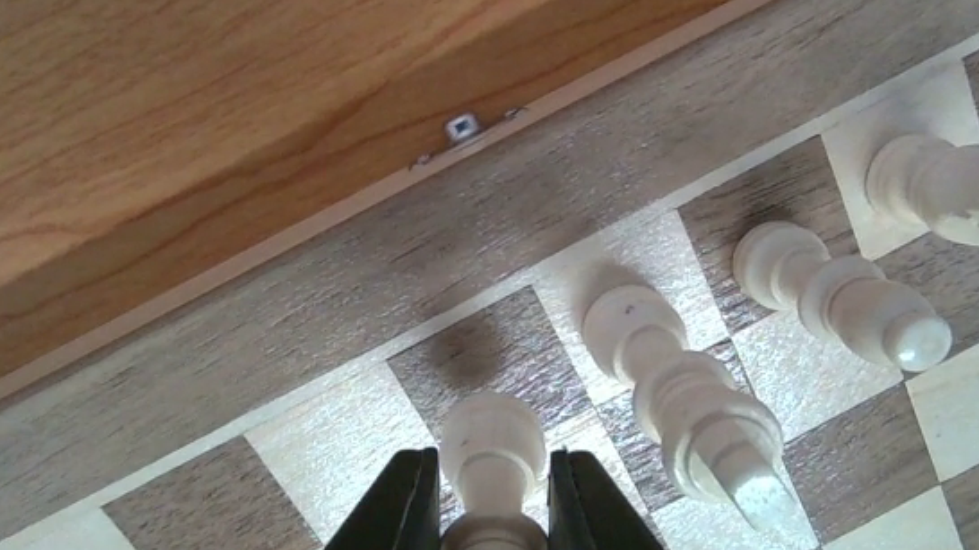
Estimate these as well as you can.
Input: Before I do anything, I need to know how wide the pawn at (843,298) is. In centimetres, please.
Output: To fit around the pawn at (843,298), the fingers should spread 1.4 centimeters.
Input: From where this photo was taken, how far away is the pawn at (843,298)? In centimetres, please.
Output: The depth of the pawn at (843,298) is 10.7 centimeters.
